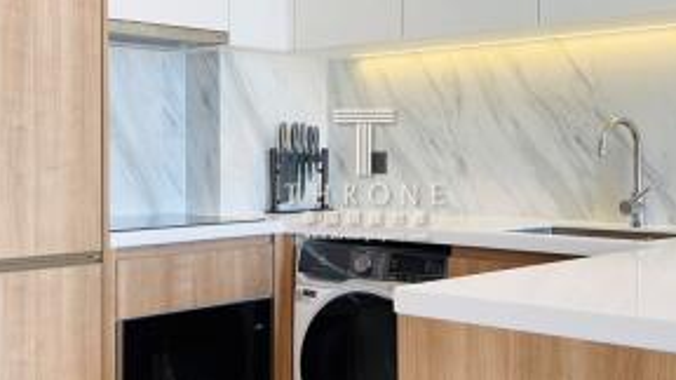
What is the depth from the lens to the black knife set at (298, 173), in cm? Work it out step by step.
Edges: (298, 121), (298, 212)
True span parallel to the image plane ≈ 34.5 cm
Span in pixels = 212 - 121 = 91 px
Focal length ≈ 970 px
Depth = focal length · true span / span in pixels = 970 · 34.5 / 91 = 367.7 cm
